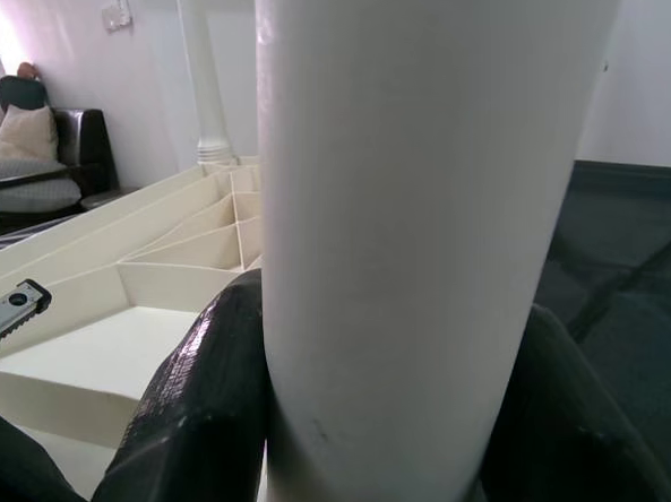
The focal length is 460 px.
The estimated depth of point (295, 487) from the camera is 2.6 in.
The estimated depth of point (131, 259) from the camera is 12.8 in.
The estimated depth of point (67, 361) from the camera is 10.7 in.
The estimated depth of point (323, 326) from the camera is 2.1 in.
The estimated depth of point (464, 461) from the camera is 2.4 in.
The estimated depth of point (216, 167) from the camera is 22.6 in.
